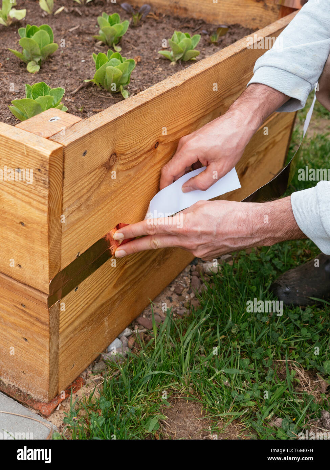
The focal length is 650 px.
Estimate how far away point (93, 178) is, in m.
0.808
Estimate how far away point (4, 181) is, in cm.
78.1
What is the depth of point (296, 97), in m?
1.035
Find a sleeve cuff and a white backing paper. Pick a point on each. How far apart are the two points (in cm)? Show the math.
Sleeve cuff: at (284, 86), depth: about 102.0 cm
White backing paper: at (185, 200), depth: about 95.9 cm
Gap in the image plane: about 24.1 cm
Depth gap = 102.0 - 95.9 = 6.1 cm
Total distance = sqrt(gap in the image plane^2 + depth gap^2) = sqrt(24.1^2 + 6.1^2) = 24.9 cm
